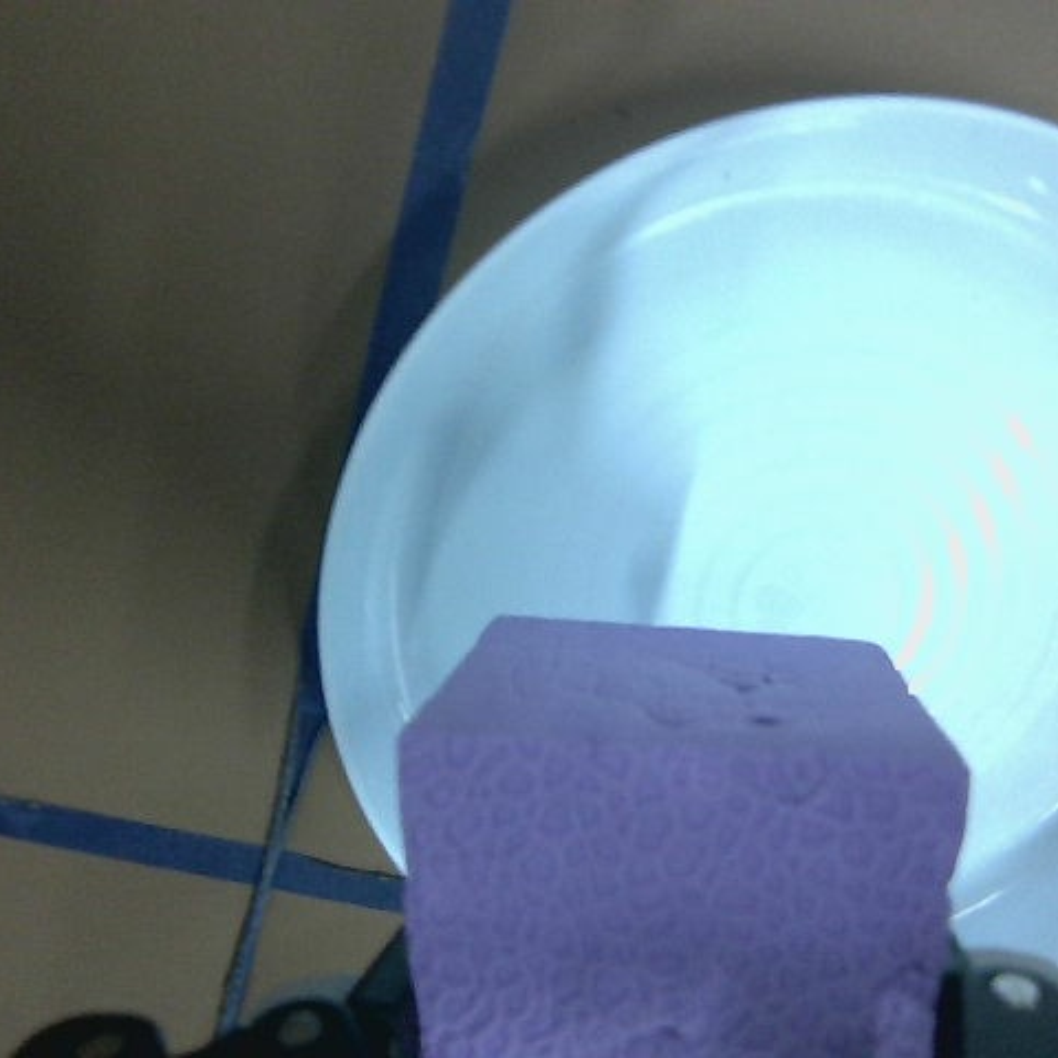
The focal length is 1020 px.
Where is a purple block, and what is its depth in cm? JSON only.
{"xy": [684, 838], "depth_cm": 11.1}
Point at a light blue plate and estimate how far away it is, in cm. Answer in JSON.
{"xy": [911, 375], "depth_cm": 19.6}
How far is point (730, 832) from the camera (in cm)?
11.0
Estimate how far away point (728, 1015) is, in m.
0.115
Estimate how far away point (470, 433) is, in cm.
19.1
